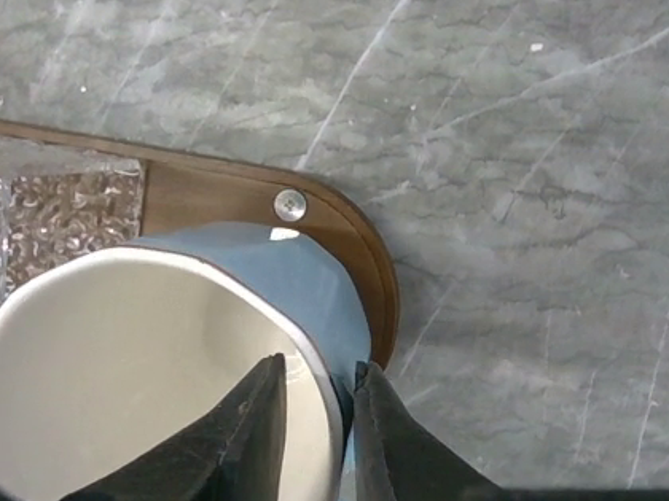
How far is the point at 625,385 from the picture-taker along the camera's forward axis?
26.3 centimetres

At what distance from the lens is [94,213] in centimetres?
23.5

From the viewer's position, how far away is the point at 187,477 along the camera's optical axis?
0.268 ft

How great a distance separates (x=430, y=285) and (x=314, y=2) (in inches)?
4.51

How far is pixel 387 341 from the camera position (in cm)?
24.7

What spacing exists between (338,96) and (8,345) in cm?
15.7

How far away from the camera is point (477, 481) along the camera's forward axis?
0.08 meters

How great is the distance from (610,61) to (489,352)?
0.12m

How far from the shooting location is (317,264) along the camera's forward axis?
20.6 centimetres

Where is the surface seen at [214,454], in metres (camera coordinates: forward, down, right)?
(0.090, 0.027, -0.016)

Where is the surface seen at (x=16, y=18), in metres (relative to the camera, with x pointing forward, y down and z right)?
(0.278, -0.092, -0.125)

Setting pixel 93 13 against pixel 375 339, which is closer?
pixel 375 339

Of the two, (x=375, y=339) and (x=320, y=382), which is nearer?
(x=320, y=382)

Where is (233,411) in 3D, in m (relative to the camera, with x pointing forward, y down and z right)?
(0.109, 0.026, -0.016)

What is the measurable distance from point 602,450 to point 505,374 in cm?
4.9

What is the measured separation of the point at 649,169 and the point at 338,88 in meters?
0.12

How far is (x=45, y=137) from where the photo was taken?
0.25 meters

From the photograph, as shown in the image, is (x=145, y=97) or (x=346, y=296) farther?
(x=145, y=97)

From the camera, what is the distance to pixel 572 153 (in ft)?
0.83

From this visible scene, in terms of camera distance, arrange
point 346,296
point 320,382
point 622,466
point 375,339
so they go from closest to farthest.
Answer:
point 320,382
point 346,296
point 375,339
point 622,466

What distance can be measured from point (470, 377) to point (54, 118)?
0.20 m

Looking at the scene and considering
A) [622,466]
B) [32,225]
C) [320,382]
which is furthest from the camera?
[622,466]

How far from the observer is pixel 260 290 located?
137 millimetres
